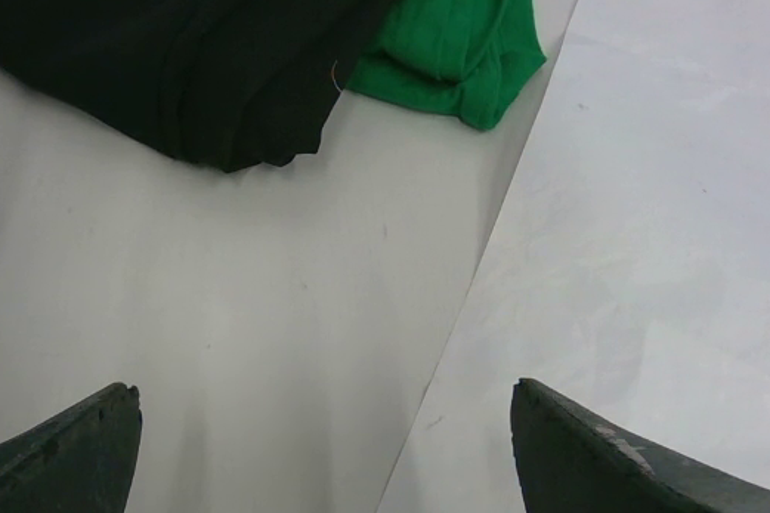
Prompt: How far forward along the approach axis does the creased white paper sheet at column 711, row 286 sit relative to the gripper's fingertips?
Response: Along the tool axis, the creased white paper sheet at column 711, row 286 sits beyond the tool tip by 2.8 in.

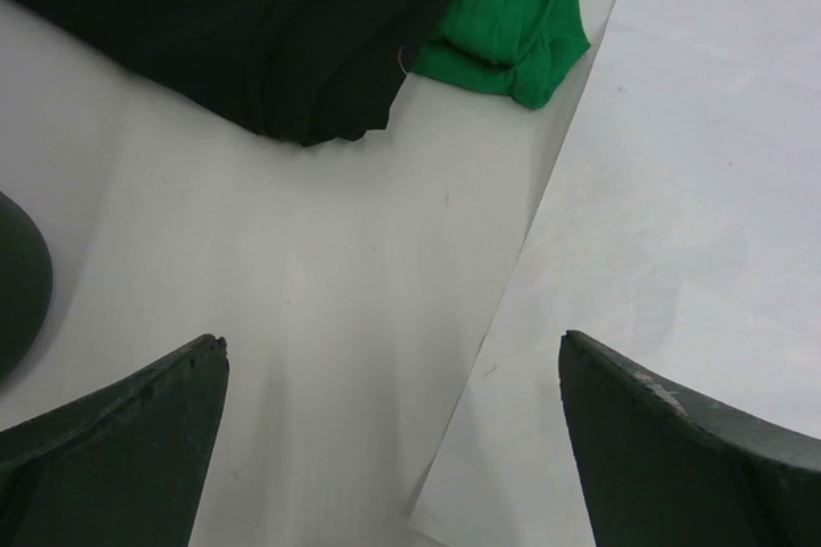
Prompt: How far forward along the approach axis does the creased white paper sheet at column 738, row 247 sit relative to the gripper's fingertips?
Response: Along the tool axis, the creased white paper sheet at column 738, row 247 sits beyond the tool tip by 2.8 in.

